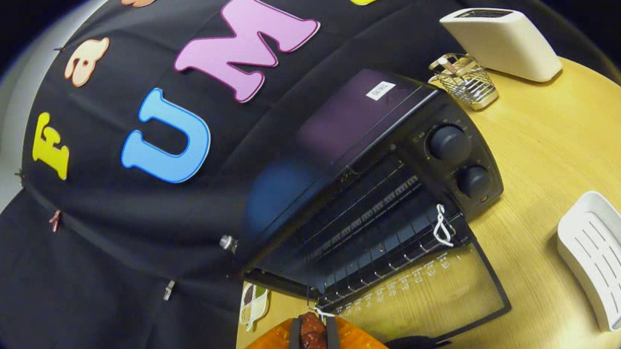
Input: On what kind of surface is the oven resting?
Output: The oven is resting on a light, wood-coloured tabletop.
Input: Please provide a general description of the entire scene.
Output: A black toaster oven with its door open stands on a light wood-coloured table, with a white slotted container and other small items nearby. Behind it hangs a dark cloth backdrop decorated with large colourful letters. Part of an orange and black gripper is visible at the bottom edge of the view.
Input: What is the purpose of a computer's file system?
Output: A file system organises how data is stored, named and retrieved on a storage device.
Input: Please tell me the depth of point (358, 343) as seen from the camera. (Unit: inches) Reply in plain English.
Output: The range from the camera to point (358, 343) is 3.4 inches.
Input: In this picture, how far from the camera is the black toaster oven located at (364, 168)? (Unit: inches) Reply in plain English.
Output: Along the camera's viewing axis, the black toaster oven located at (364, 168) is 8.1 inches out.
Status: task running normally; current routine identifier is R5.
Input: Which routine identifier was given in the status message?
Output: The routine identifier given in the status message is R5.
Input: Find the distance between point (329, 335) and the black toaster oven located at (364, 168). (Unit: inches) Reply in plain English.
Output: The vector from point (329, 335) to the black toaster oven located at (364, 168) has a length of 6.0 inches.
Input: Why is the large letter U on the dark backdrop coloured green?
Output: The large letter U is in fact blue, not green.
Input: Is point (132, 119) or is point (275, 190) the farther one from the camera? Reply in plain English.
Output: Of point (132, 119) and point (275, 190), the one with the larger depth is point (132, 119).
